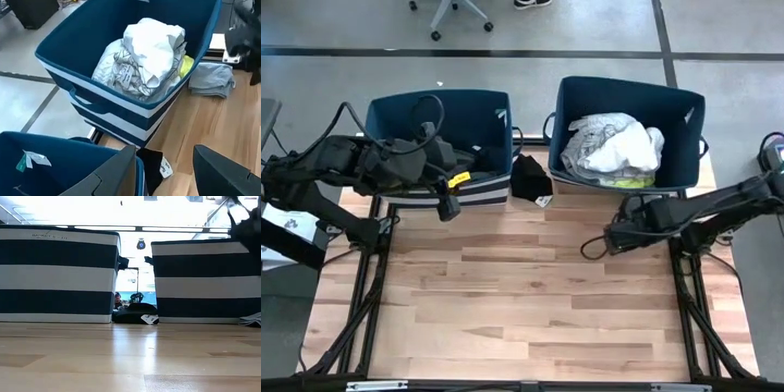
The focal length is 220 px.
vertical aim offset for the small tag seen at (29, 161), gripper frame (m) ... down 0.160
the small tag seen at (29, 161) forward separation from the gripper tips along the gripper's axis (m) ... 0.259
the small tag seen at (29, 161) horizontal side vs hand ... left
